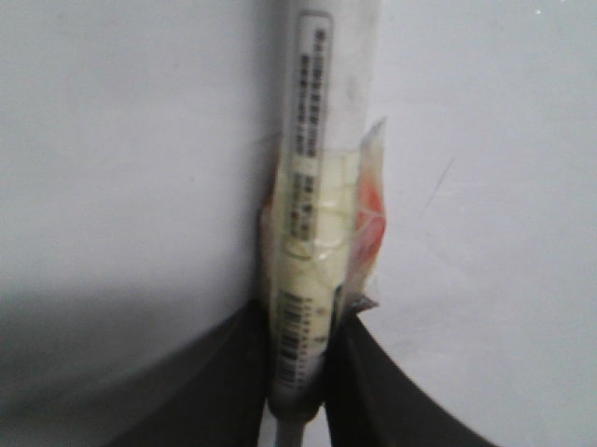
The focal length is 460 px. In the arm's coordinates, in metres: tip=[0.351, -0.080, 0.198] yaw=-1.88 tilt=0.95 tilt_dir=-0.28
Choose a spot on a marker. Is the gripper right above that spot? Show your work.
Marker: pixel (312, 186)
Going straight down, the gripper lands at: (297, 335)
Gap right in the picture: about 0.003 m
Gap up in the picture: about 0.011 m
Picture right, in the arm's axes = (cos(yaw), sin(yaw)) = (cos(-1.88), sin(-1.88)) = (-0.304, -0.953)
Picture up, in the arm's axes = (-sin(yaw), cos(yaw)) = (0.953, -0.304)
Move = gap right * picture right + gap up * picture up = 0.003 * (-0.304, -0.953) + 0.011 * (0.953, -0.304) = (0.010, -0.006) m
Goal = tip + move = (0.351, -0.080) + (0.010, -0.006) = (0.361, -0.086) m
Length of the move = sqrt(0.010^2 + (-0.006)^2) = 0.012 m
Lined up (within 0.02 m)? 0.012 < 0.02, so yes
